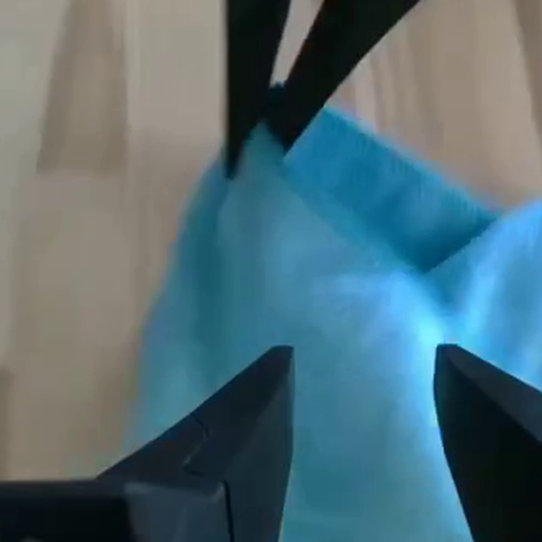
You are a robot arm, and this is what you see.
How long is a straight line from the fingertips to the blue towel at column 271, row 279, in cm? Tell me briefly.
Roughly 9.4 centimetres.
